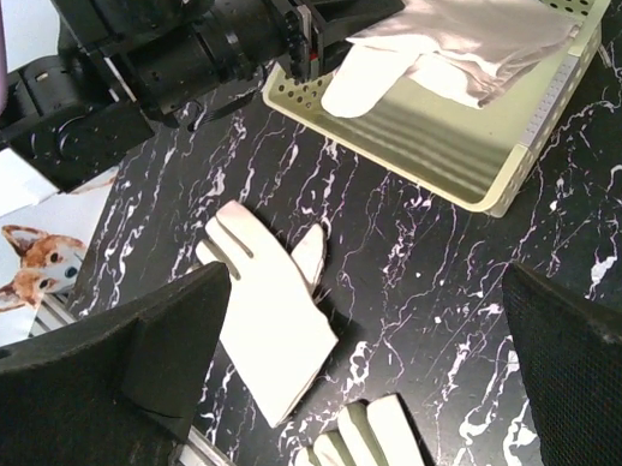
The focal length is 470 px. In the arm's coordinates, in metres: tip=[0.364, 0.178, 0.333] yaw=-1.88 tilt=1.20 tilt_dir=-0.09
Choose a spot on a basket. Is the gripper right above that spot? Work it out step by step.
Basket: pixel (536, 145)
Going straight down, the gripper lands at: (543, 320)
Error right in the picture ≈ 0.017 m
Error up in the picture ≈ 0.142 m
Picture right, in the arm's axes = (cos(yaw), sin(yaw)) = (cos(-1.88), sin(-1.88)) = (-0.304, -0.953)
Picture up, in the arm's axes = (-sin(yaw), cos(yaw)) = (0.953, -0.304)
Move = error right * picture right + error up * picture up = 0.017 * (-0.304, -0.953) + 0.142 * (0.953, -0.304) = (0.130, -0.059) m
New position = tip + move = (0.364, 0.178) + (0.130, -0.059) = (0.494, 0.119) m
Length of the move = sqrt(0.130^2 + (-0.059)^2) = 0.143 m
Lined up (within 0.02 m)? 0.143 >= 0.02, so no
